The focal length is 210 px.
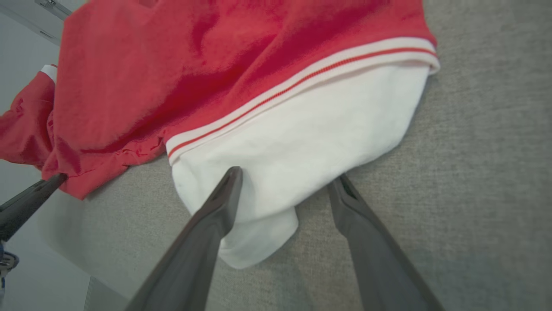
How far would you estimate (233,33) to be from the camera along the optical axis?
0.408 feet

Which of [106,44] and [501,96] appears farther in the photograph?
[106,44]

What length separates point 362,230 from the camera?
0.237ft

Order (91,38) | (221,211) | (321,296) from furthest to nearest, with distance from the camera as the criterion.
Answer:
(91,38) > (321,296) > (221,211)

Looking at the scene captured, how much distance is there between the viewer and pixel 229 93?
0.14 metres

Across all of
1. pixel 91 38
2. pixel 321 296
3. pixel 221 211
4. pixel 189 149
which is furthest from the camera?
pixel 91 38

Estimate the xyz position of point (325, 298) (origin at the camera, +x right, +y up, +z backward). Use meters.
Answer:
(0.024, -0.068, -0.100)

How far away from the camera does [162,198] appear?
0.17 meters

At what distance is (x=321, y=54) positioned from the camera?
0.11 metres

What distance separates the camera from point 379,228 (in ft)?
0.23

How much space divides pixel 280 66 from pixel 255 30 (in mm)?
26

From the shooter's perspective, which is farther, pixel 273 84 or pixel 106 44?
pixel 106 44

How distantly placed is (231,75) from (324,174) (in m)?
0.09

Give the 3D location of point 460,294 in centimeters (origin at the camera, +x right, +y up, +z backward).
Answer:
(6.9, -5.2, -7.5)

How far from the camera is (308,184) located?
0.318ft

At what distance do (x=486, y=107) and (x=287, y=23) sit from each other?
9.5 cm

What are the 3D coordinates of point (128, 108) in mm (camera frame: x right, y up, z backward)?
(-113, 36, -161)

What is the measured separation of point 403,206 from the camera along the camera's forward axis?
0.09 m

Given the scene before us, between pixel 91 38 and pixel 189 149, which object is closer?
pixel 189 149

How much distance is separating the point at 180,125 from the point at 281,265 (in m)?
0.12

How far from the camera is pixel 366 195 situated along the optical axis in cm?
9.8

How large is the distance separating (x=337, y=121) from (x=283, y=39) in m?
0.05

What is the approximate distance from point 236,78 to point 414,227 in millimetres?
124
